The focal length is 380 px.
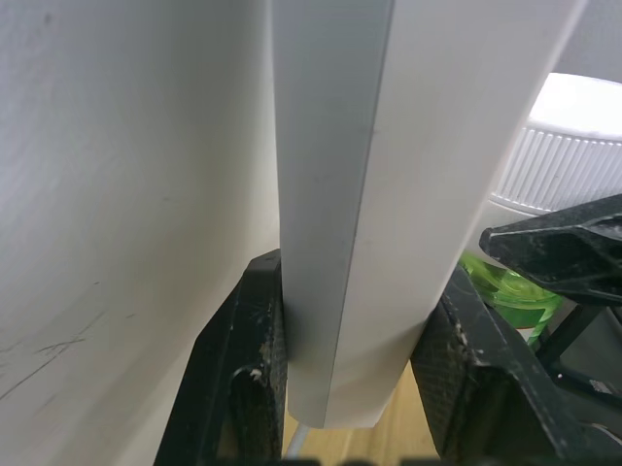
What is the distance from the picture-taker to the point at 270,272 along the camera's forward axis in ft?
0.24

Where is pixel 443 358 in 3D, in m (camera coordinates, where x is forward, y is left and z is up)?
(0.064, -0.022, -0.022)

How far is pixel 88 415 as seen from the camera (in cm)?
9.6

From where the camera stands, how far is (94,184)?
0.07 meters

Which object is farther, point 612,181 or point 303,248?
point 612,181

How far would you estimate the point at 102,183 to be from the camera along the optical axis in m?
0.07

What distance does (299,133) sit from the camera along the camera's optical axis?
2.01 inches

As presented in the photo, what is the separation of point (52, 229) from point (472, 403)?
0.08m

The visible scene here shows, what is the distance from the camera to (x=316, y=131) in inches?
1.99

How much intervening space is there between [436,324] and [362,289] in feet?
0.05

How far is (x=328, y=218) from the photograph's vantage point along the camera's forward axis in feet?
0.18

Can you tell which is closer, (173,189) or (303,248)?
(303,248)

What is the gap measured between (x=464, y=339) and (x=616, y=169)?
65 millimetres

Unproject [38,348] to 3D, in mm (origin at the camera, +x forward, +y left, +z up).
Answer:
(74, 53, -23)

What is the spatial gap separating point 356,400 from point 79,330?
0.209 feet

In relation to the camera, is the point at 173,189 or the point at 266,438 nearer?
the point at 266,438

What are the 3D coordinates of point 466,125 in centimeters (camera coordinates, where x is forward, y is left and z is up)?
(5.0, -2.0, 1.4)

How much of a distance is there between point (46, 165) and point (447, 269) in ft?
0.22

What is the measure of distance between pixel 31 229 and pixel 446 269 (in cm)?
6.8

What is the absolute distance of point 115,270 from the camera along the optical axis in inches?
3.31

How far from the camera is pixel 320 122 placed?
0.05 meters
